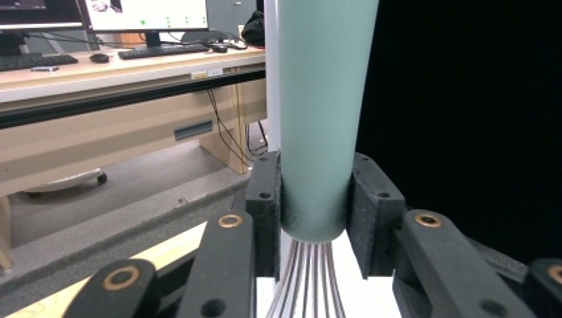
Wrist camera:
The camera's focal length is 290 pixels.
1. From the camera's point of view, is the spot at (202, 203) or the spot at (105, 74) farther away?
spot at (202, 203)
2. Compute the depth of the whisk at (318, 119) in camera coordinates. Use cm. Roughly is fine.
8
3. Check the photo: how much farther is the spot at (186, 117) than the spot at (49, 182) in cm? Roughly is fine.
28
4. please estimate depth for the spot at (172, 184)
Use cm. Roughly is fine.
180
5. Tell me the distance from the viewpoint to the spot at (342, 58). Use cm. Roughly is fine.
7
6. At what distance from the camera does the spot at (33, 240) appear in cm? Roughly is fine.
139
